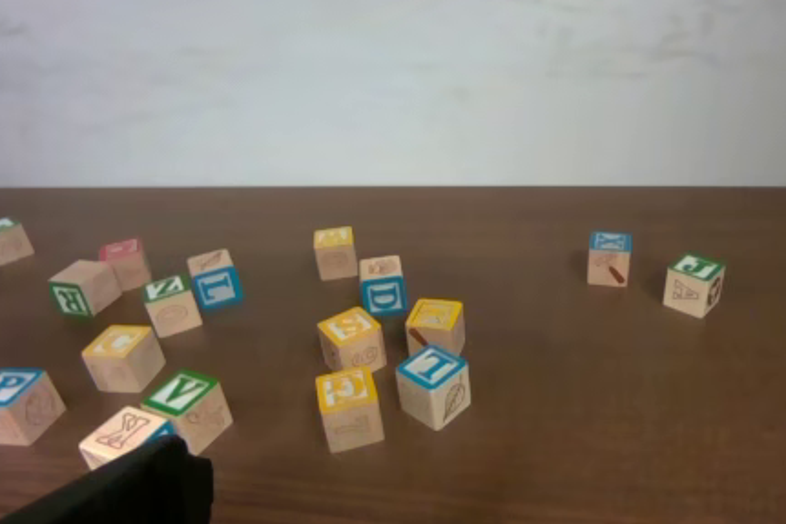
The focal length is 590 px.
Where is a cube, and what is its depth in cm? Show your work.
Location: (347, 391)
Edges: (342, 370), (357, 445)
Size in pixels = sqrt((357 - 342)^2 + (445 - 370)^2) = 76 px
Real size: about 4.1 cm
Distance = focal length * real size / size in pixels = 590 * 4.1 / 76 = 31.8 cm
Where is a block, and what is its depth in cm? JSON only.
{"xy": [15, 406], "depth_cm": 32.3}
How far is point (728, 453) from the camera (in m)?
0.308
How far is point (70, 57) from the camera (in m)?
0.603
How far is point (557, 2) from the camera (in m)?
0.537
